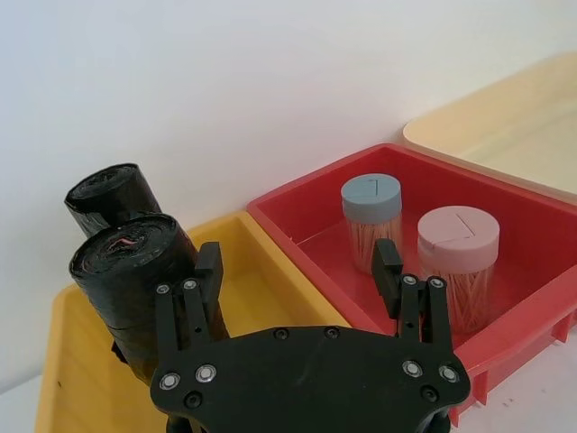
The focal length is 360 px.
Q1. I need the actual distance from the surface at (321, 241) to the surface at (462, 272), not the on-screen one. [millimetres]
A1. approximately 184 mm

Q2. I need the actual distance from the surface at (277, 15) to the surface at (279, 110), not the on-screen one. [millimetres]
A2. approximately 82 mm

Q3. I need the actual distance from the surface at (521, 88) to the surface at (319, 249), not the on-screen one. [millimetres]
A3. approximately 396 mm

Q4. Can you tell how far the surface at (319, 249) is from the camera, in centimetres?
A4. approximately 39 cm

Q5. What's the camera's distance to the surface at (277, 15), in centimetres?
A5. approximately 32 cm

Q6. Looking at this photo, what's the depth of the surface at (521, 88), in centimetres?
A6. approximately 51 cm

